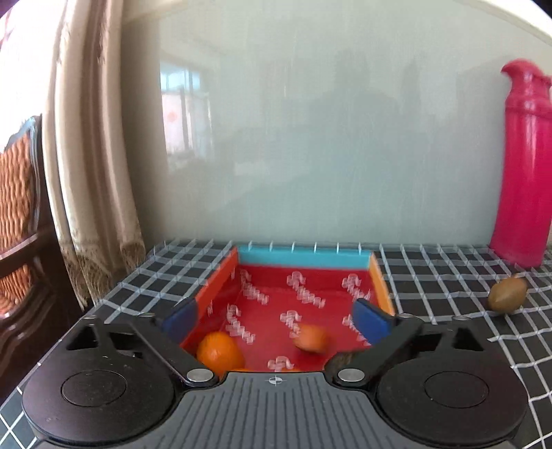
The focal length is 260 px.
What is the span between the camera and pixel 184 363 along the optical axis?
0.065 metres

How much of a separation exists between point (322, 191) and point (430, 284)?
25.5 cm

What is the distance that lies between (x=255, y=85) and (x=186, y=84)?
15.1cm

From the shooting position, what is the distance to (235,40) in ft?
1.279

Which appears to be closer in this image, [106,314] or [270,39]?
[106,314]

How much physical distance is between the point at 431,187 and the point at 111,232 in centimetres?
67.5

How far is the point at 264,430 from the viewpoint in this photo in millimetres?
43

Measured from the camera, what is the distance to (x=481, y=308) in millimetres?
245

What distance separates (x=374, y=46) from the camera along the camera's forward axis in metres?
0.346

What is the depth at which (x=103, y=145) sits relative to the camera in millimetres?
427

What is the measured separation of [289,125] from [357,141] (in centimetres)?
12.6

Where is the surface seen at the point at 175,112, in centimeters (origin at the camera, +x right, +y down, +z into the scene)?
(-21.1, -26.4, 46.7)

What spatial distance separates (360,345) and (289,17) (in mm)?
540

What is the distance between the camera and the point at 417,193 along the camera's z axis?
430mm

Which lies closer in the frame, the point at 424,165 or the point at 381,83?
the point at 381,83

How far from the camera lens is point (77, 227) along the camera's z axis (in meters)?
0.417

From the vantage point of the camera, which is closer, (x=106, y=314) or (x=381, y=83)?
(x=106, y=314)

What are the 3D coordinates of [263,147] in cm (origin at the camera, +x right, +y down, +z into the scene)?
(-2.2, -17.0, 46.2)

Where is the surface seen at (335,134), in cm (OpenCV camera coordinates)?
(10.7, -18.6, 42.7)

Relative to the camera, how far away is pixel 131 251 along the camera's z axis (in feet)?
1.687

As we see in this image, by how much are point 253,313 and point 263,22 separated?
506 millimetres
